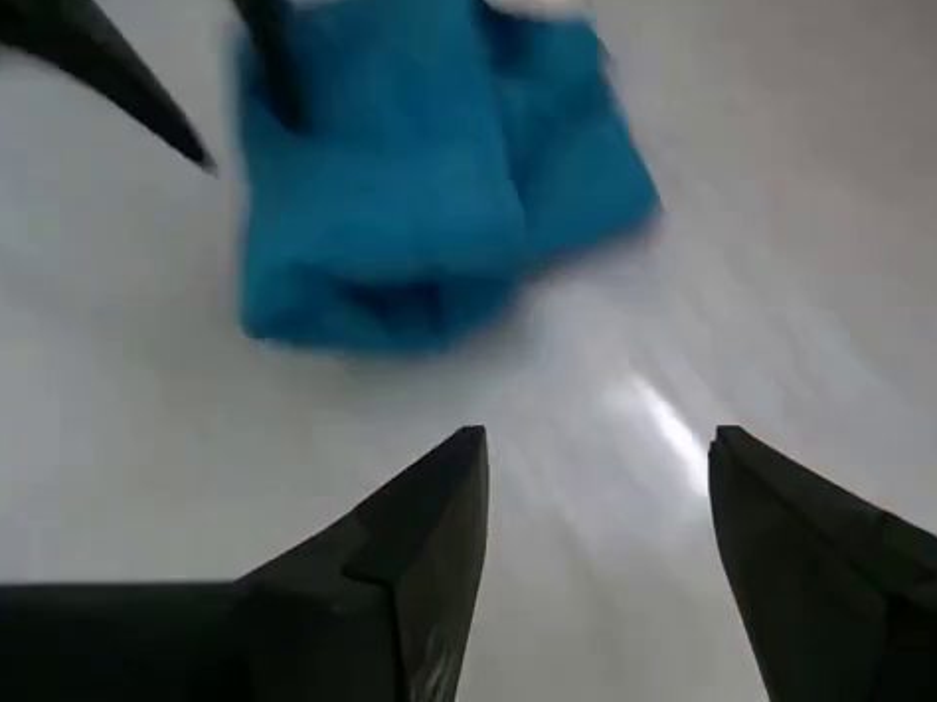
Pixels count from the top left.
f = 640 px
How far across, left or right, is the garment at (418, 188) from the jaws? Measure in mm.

53 millimeters to the left

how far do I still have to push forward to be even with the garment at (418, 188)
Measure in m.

~0.138 meters

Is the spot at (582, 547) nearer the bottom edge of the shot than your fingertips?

yes

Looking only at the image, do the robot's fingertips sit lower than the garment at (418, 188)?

yes

